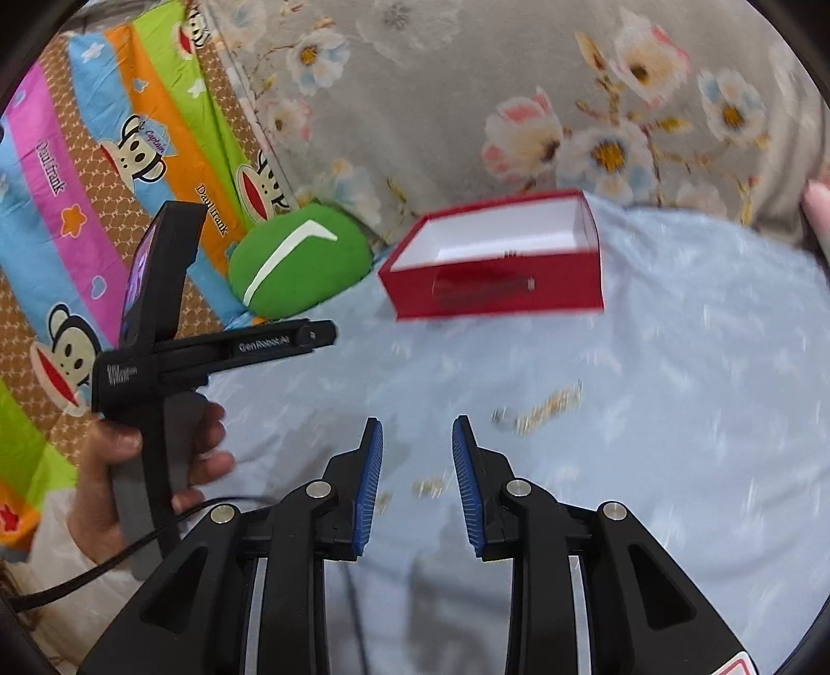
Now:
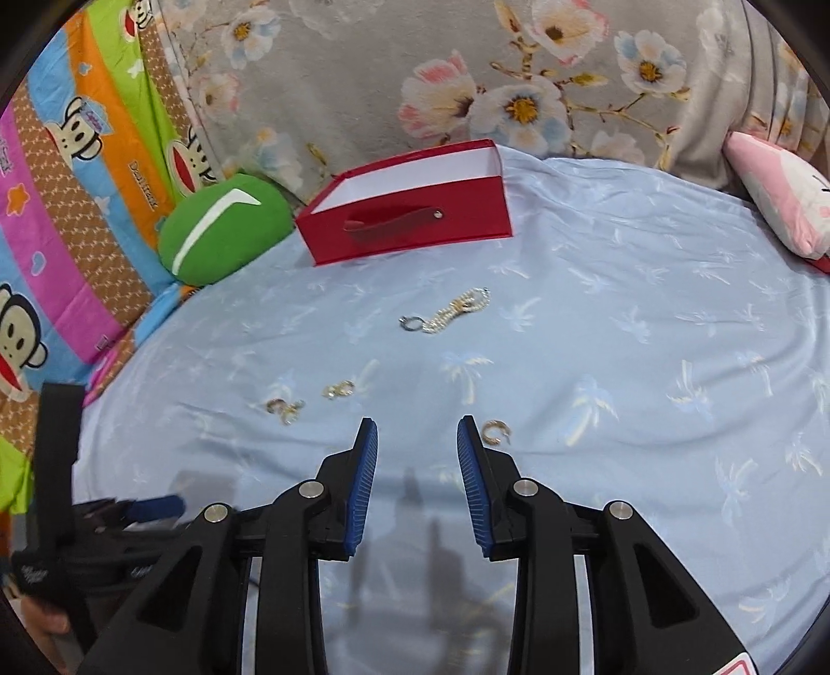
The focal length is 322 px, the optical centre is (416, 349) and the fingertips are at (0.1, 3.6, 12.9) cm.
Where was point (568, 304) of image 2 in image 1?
[657, 408]
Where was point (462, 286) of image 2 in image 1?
[556, 381]
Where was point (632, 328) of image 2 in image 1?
[713, 441]
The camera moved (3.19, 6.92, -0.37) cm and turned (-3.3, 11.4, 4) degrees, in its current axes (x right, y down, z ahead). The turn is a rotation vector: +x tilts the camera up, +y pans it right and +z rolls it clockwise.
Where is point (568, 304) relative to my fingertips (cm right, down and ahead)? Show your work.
Same point in image 1: (657, 408)
Lens distortion: too large to triangulate
Depth: about 27.7 cm
Right of the camera: about 14.2 cm
Down from the camera: about -4.2 cm
Offset = (right, down, depth) - fingertips = (14.2, -4.2, 27.7) - (0.1, 3.6, 12.9) = (14.1, -7.8, 14.8) cm
Would the fingertips close on that exact spot? no
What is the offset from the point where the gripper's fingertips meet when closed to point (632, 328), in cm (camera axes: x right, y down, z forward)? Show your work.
Same point in image 1: (713, 441)
Lens distortion: too large to triangulate
Depth: about 23.1 cm
Right of the camera: about 18.5 cm
Down from the camera: about -1.7 cm
Offset = (right, down, depth) - fingertips = (18.5, -1.7, 23.1) - (0.1, 3.6, 12.9) = (18.4, -5.3, 10.2) cm
Would the fingertips close on that exact spot? no
